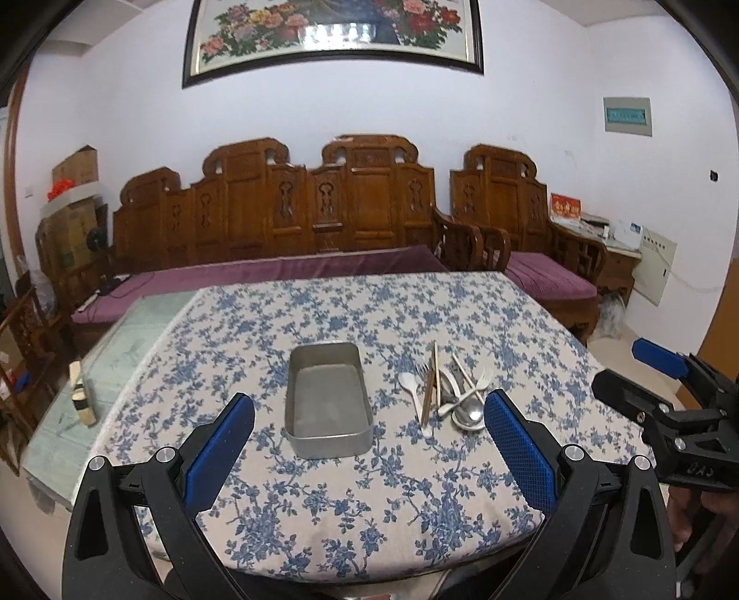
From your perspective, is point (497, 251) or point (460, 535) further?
point (497, 251)

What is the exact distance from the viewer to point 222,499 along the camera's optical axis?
28.5 cm

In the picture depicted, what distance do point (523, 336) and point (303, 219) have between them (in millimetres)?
1228

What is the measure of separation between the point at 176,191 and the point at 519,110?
2174 mm

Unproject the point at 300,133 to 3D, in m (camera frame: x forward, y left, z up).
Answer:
(1.286, 0.370, 0.980)

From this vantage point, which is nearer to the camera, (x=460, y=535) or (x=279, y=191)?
(x=460, y=535)

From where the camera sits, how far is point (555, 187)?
1.469 meters

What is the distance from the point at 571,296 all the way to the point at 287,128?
1.676 m

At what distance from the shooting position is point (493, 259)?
1.147 metres

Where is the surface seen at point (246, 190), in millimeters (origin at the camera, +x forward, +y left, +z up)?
(1355, 671, 678)

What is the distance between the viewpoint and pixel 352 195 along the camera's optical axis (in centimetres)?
142.4

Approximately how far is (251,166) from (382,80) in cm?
87.8

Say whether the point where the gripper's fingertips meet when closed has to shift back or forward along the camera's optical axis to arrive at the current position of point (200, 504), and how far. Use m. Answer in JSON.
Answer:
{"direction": "back", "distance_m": 0.071}

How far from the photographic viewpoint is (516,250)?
156.4 centimetres

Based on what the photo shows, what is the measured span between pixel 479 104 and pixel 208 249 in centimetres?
181.3

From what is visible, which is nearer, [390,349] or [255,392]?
[255,392]

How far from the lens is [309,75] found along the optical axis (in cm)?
111.8

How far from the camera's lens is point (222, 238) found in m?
1.409

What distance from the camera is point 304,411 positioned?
436mm

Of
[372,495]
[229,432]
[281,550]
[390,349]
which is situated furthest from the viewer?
[390,349]

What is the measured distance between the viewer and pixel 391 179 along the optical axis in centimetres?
141.7

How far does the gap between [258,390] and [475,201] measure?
1.523 meters

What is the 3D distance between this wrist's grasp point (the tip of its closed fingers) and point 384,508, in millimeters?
266

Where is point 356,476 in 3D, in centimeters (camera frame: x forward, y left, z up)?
(33.8, 1.7, -21.8)

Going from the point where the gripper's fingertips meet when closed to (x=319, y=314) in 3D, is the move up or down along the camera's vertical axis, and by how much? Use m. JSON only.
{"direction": "up", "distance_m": 0.034}

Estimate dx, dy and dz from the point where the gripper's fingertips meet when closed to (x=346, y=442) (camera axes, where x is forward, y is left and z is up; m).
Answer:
(0.214, 0.029, -0.133)

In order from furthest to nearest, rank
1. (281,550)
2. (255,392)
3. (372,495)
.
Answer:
(255,392) > (372,495) > (281,550)
